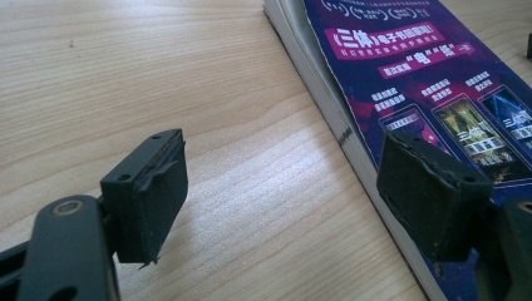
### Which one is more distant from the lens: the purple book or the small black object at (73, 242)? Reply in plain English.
Depth comparison of the purple book and the small black object at (73, 242): the farther is the purple book.

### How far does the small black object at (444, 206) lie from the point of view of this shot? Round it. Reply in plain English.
From where the picture was taken, the small black object at (444, 206) is about 8 centimetres away.

